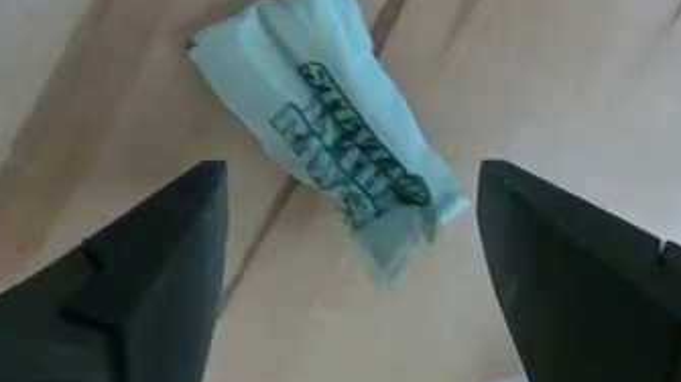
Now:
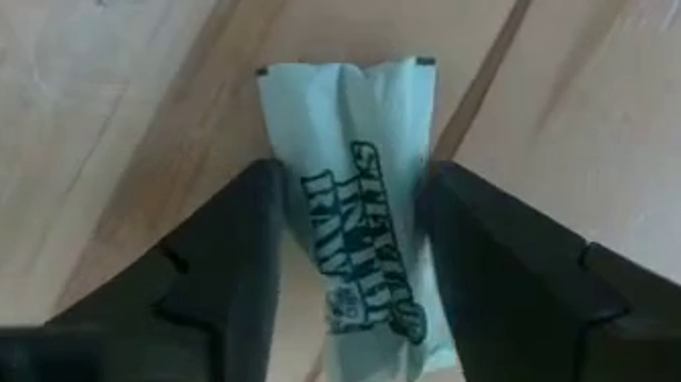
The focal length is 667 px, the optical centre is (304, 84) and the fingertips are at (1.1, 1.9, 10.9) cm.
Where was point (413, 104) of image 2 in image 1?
[339, 11]
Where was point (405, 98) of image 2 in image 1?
[329, 9]
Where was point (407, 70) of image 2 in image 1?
out of view
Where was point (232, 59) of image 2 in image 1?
out of view
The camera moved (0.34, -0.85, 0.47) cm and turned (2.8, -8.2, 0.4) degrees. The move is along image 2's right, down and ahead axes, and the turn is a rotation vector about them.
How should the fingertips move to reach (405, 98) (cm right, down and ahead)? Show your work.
Same point in image 1: (329, 9)
Lens distortion: small
Without the rotation = (329, 9) rotated by (-2.8, 8.2, -0.4) degrees = (425, 40)
Disparity in y = 40 - 98 = -58 px
Pixels from centre = 40 - 84 = -44 px
Depth = (focal length * move down - pixels from centre * move ahead) / disparity = (667 * (-0.85) - (-44) * 0.47) / (-58) = (-566.95 - (-20.68)) / (-58) = -546.27 / (-58) = 9.4 cm
Right of the camera = (x - centre x) * depth / focal length = (405 - 304) * 9.4 / 667 = 1.4 cm
Down from the camera = (y - centre y) * depth / focal length = (98 - 84) * 9.4 / 667 = 0.2 cm
From the fingertips = (right, down, depth) - fingertips = (1.4, 0.2, 9.4) - (1.1, 1.9, 10.9) = (0.3, -1.7, -1.5) cm
Between the fingers? no
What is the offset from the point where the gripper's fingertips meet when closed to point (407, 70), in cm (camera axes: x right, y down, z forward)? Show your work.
Same point in image 1: out of view, so can't triangulate
Estimated depth ≈ 10.2 cm
Right of the camera = (x - centre x) * depth / focal length = (407 - 304) * 10.2 / 667 = 1.6 cm
Down from the camera = (y - centre y) * depth / focal length = (70 - 84) * 10.2 / 667 = -0.2 cm
From the fingertips = (right, down, depth) - fingertips = (1.6, -0.2, 10.2) - (1.1, 1.9, 10.9) = (0.5, -2.1, -0.7) cm
Between the fingers? no
